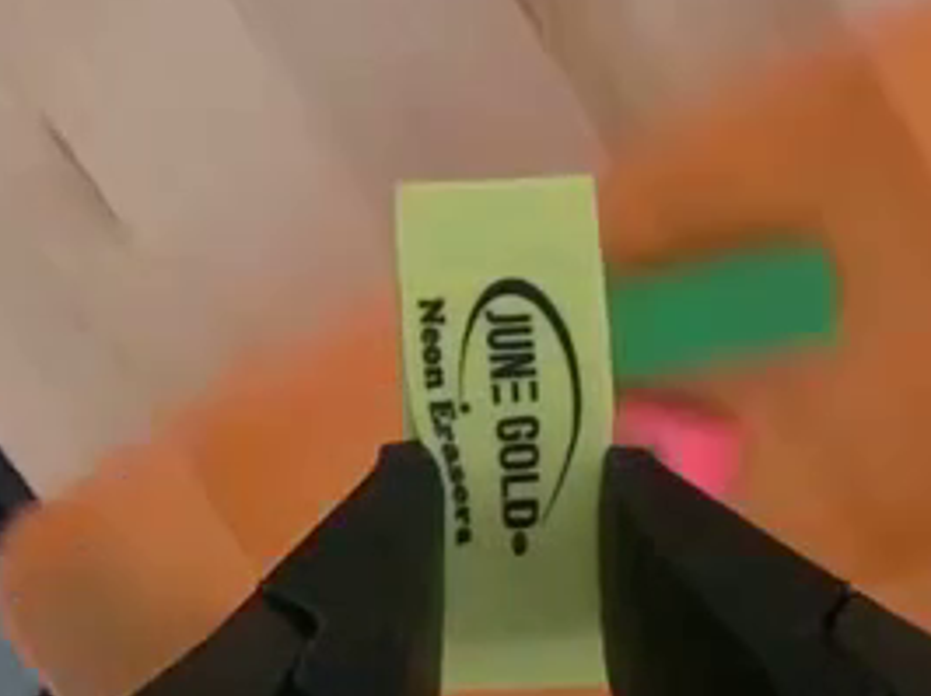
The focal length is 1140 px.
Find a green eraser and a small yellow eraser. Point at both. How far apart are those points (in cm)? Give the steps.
Green eraser: pixel (736, 306), depth ≈ 21.6 cm
Small yellow eraser: pixel (505, 306), depth ≈ 10.5 cm
Gap across the image ≈ 5.2 cm
Depth gap = 21.6 - 10.5 = 11.1 cm
Straight-line distance = sqrt(gap across the image^2 + depth gap^2) = sqrt(5.2^2 + 11.1^2) = 12.3 cm
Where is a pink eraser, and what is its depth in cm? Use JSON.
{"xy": [691, 435], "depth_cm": 22.1}
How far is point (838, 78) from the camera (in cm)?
20.5
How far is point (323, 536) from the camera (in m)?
0.084
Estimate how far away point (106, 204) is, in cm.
22.8
